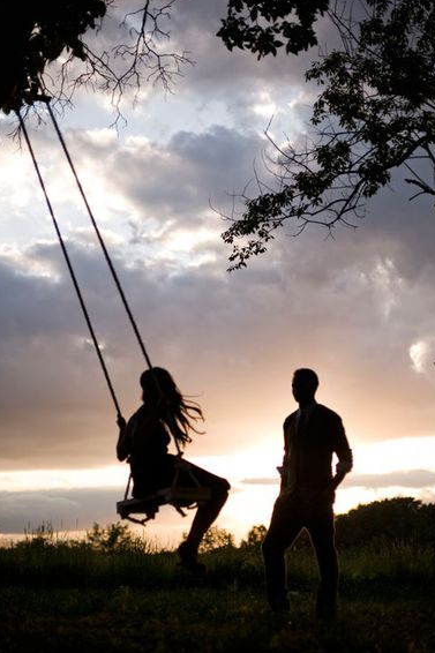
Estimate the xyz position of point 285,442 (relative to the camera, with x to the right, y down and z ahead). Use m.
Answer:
(0.76, 1.29, 9.21)

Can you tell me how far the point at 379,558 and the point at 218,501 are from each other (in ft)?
28.4

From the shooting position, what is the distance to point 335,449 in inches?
348

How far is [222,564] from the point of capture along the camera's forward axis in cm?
1607

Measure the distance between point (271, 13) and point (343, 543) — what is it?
793 inches

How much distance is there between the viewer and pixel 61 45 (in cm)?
1242

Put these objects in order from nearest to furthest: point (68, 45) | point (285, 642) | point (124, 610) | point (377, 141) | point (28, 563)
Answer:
point (285, 642)
point (124, 610)
point (68, 45)
point (28, 563)
point (377, 141)

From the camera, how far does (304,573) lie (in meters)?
16.0

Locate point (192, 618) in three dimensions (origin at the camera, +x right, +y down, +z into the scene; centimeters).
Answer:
(-30, 341, 959)

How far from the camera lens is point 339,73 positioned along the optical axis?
2427 cm

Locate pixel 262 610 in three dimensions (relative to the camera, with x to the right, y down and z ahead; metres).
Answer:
(0.53, 3.35, 9.69)

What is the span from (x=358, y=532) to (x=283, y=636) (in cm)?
2195

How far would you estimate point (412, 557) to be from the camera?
16.9 metres

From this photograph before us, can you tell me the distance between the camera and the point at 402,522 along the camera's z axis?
28783mm

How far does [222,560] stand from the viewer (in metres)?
16.3

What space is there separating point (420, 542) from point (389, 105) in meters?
13.2

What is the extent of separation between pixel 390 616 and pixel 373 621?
3.38ft

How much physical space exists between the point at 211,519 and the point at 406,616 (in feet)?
9.50

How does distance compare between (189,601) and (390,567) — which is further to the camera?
(390,567)

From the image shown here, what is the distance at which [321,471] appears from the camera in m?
8.74

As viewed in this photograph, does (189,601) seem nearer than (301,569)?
Yes

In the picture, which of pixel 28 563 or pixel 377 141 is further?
pixel 377 141

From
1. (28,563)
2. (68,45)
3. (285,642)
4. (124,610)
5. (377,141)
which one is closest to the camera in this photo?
(285,642)
